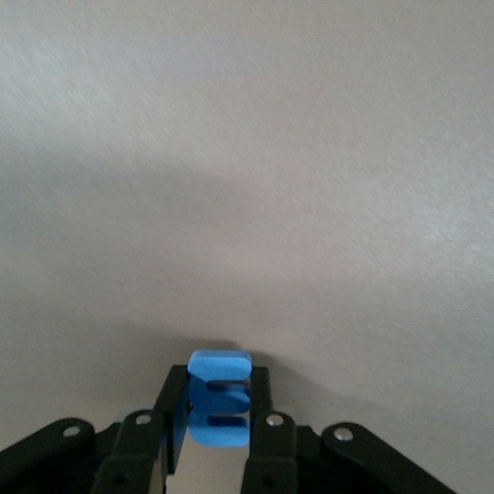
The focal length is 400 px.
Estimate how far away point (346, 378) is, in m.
0.167
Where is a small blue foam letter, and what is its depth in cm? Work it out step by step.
Pixel: (217, 373)
Edge pixels: (220, 350), (220, 446)
Apparent span = 446 - 350 = 96 px
Actual span ≈ 3.6 cm
Distance from the camera = focal length × actual span / apparent span = 400 × 3.6 / 96 = 15.0 cm
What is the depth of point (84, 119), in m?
0.162
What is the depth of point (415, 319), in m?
0.163
